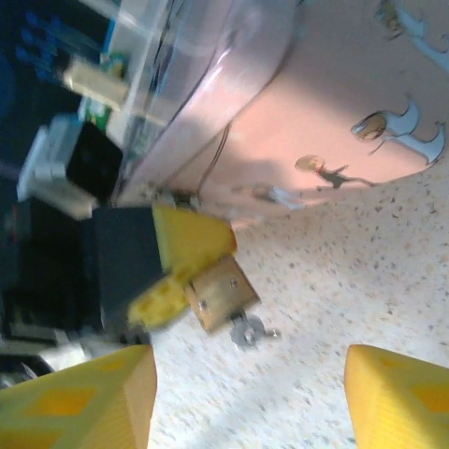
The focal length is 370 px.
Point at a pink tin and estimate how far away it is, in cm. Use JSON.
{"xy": [355, 112], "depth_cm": 11.8}
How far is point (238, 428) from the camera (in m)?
0.26
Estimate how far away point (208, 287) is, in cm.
17.3
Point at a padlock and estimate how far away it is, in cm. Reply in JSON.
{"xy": [222, 295], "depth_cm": 17.0}
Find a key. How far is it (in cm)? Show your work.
Position in the image: (252, 329)
Endpoints: (247, 314), (257, 340)
Apparent size = √((257 − 247)² + (340 − 314)²) = 28 px
True size ≈ 1.2 cm
Depth = focal length × true size ÷ apparent size = 370 × 1.2 ÷ 28 = 15.9 cm
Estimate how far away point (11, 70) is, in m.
0.68
